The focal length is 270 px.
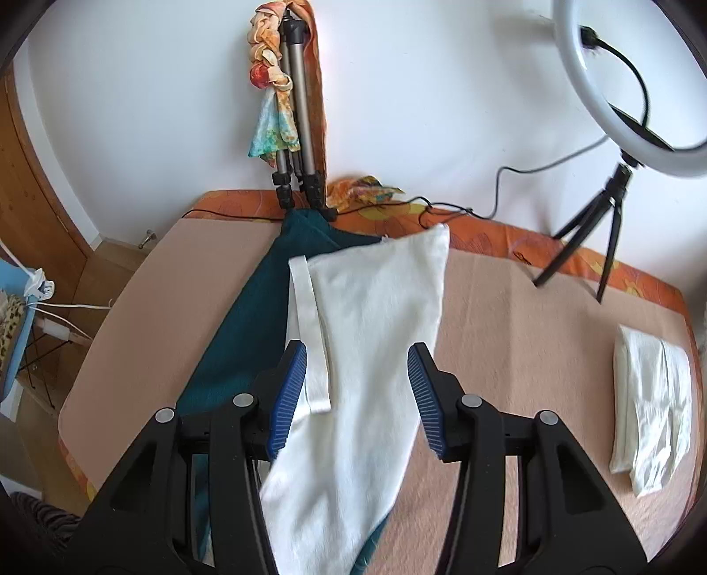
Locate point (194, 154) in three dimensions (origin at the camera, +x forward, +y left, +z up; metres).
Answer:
(0.459, 0.342, 0.272)

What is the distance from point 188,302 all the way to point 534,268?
49.0 centimetres

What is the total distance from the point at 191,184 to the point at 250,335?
473mm

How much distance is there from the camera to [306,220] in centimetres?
37.5

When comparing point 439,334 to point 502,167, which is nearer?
point 439,334

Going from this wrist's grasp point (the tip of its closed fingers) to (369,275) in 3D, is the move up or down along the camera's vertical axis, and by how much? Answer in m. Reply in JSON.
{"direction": "up", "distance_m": 0.044}

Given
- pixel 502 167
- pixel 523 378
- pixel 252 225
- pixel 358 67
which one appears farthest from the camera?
pixel 252 225

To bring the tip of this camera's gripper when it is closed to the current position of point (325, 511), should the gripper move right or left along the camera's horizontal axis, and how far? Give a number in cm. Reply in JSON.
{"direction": "left", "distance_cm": 2.6}

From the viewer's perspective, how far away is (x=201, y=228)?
43.4cm

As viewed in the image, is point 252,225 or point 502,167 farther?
point 252,225

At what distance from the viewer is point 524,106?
24.3 centimetres

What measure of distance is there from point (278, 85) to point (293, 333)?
0.28 m

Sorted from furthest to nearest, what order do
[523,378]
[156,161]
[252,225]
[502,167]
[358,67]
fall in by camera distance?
[156,161] → [252,225] → [502,167] → [358,67] → [523,378]

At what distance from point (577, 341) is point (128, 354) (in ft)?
1.98

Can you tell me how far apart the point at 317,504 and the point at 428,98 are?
45.6cm

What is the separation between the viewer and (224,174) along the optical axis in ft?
1.60

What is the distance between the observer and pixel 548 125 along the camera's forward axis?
24.6 cm

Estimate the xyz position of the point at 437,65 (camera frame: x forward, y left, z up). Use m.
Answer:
(0.244, -0.101, 0.266)

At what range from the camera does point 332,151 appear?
390 mm

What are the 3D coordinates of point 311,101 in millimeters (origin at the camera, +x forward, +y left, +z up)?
(286, 56, 229)

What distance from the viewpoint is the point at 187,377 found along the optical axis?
25.7cm

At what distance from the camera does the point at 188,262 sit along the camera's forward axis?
379 mm

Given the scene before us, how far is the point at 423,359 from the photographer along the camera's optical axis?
10.0 centimetres

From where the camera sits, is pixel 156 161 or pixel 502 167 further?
pixel 156 161

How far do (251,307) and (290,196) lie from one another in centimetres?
18.9

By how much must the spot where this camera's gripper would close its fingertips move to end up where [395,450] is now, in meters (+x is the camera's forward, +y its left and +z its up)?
(0.071, -0.033, -0.108)

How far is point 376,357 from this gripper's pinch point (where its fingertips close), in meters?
0.14
